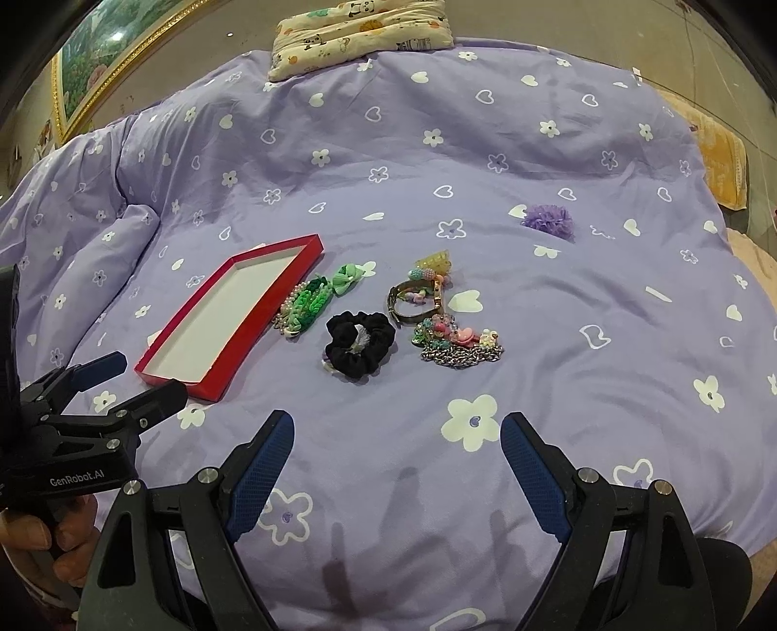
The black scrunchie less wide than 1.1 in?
no
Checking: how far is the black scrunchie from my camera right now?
9.2 in
